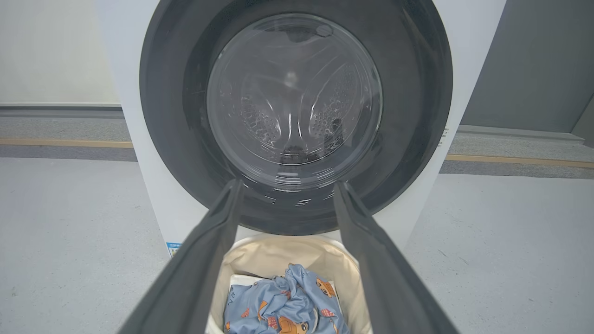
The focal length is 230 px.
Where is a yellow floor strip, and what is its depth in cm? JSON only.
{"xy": [500, 159], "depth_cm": 124.1}
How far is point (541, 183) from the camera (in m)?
1.27
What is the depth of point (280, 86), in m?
0.41
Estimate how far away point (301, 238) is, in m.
0.55
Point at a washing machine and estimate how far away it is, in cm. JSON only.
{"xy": [293, 98], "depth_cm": 41.7}
